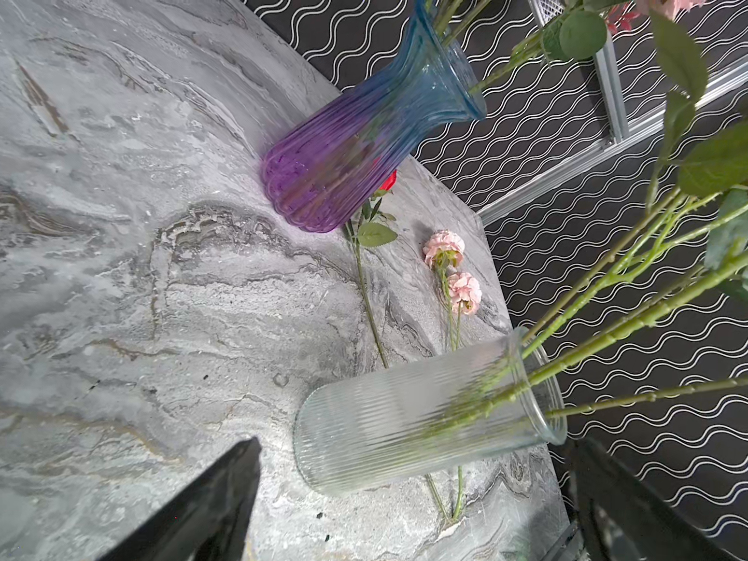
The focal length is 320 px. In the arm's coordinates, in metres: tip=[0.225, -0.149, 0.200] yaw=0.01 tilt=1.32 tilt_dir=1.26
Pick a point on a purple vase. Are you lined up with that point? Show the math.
Purple vase: pixel (362, 126)
Going straight down, the gripper lands at: (148, 515)
Gap right in the picture ≈ 0.002 m
Gap up in the picture ≈ 0.257 m
Picture right, in the arm's axes = (cos(yaw), sin(yaw)) = (cos(0.01), sin(0.01)) = (1.000, 0.010)
Picture up, in the arm's axes = (-sin(yaw), cos(yaw)) = (-0.010, 1.000)
Move = gap right * picture right + gap up * picture up = 0.002 * (1.000, 0.010) + 0.257 * (-0.010, 1.000) = (-0.001, 0.257) m
New position = tip + move = (0.225, -0.149) + (-0.001, 0.257) = (0.224, 0.108) m
Distance to move = sqrt((-0.001)^2 + 0.257^2) = 0.257 m
Lined up (within 0.02 m)? 0.257 >= 0.02, so no
